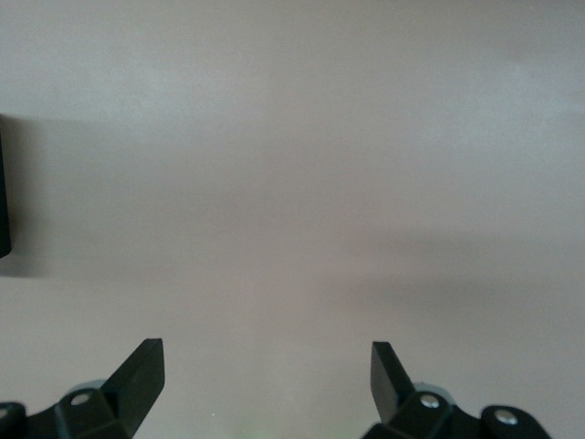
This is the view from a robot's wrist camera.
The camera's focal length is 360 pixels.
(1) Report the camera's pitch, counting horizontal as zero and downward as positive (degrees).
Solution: 79
